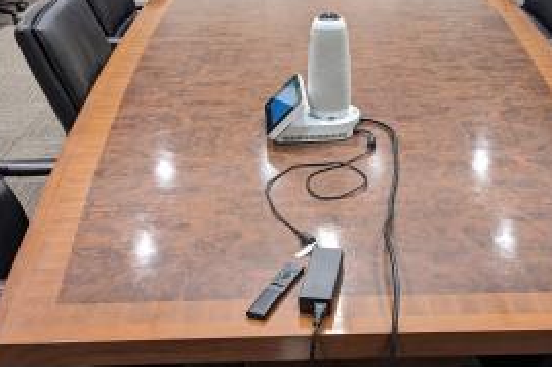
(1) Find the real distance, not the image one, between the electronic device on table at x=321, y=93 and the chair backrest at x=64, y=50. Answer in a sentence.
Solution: Going straight from the electronic device on table at x=321, y=93 to the chair backrest at x=64, y=50 covers 0.72 metres.
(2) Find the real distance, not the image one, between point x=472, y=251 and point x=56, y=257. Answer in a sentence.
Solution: Going straight from point x=472, y=251 to point x=56, y=257 covers 0.76 metres.
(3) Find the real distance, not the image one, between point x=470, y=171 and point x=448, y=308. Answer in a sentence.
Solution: Going straight from point x=470, y=171 to point x=448, y=308 covers 0.45 metres.
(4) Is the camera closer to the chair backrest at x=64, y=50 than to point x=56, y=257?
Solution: no
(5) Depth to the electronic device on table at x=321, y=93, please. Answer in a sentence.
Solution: The estimated depth of the electronic device on table at x=321, y=93 from the camera is 2.34 metres.
